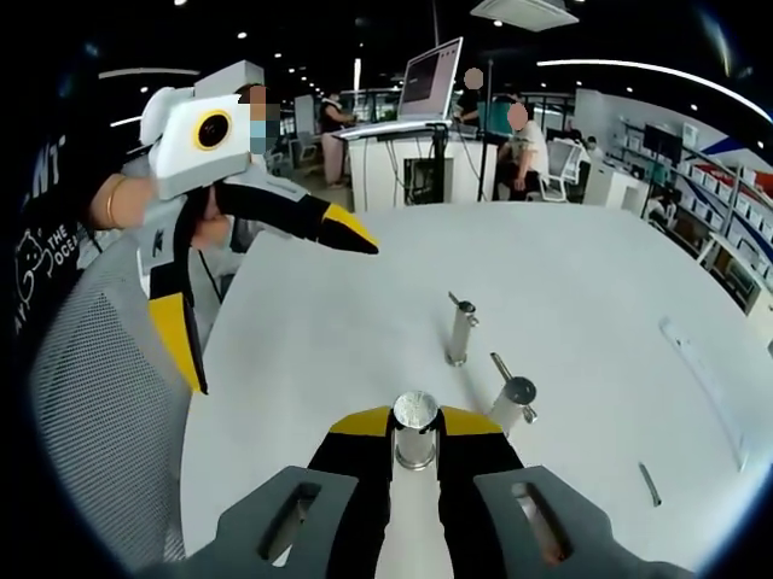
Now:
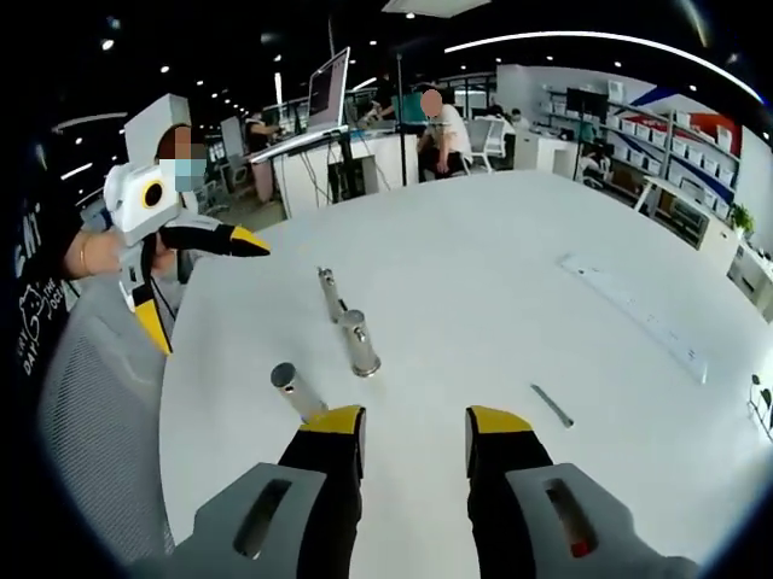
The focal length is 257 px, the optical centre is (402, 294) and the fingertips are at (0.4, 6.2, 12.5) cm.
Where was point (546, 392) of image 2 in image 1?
[648, 471]
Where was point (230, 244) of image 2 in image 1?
[319, 226]
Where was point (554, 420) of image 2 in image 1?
[647, 497]
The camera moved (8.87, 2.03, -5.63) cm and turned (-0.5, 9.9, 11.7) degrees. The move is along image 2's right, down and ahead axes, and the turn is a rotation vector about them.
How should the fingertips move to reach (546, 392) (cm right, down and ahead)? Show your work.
Match in image 1: (648, 471)
Lens distortion: too large to triangulate
Depth ~ 18.6 cm
Right of the camera ~ 12.5 cm
Down from the camera ~ 8.5 cm
From the fingertips = (right, down, depth) - fingertips = (12.5, 8.5, 18.6) - (0.4, 6.2, 12.5) = (12.1, 2.3, 6.1) cm
Between the fingers? no
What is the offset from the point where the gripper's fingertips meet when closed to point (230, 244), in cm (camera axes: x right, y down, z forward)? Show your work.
Match in image 1: (319, 226)
Lens distortion: too large to triangulate
Depth ~ 21.8 cm
Right of the camera ~ -17.9 cm
Down from the camera ~ -5.2 cm
From the fingertips = (right, down, depth) - fingertips = (-17.9, -5.2, 21.8) - (0.4, 6.2, 12.5) = (-18.3, -11.4, 9.3) cm
Between the fingers? no
